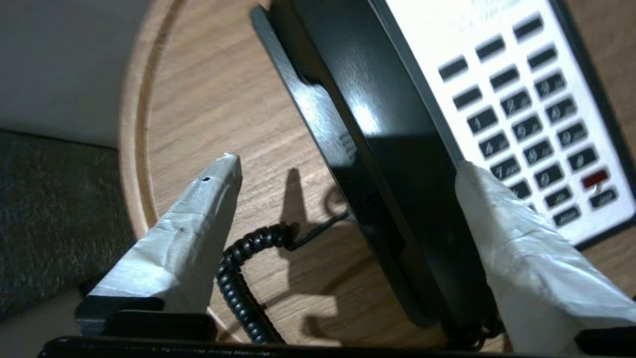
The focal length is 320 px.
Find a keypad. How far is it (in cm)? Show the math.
Pixel: (536, 114)
Opposite edges: (454, 138), (591, 66)
Apparent size = √((591 - 454)² + (138 - 66)²) = 155 px
True size ≈ 7.7 cm
Depth = focal length × true size / apparent size = 320 × 7.7 / 155 = 15.9 cm
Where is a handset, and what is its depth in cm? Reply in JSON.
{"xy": [392, 163], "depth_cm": 16.0}
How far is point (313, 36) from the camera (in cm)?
15.4
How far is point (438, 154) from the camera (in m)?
0.162
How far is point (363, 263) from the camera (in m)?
0.235
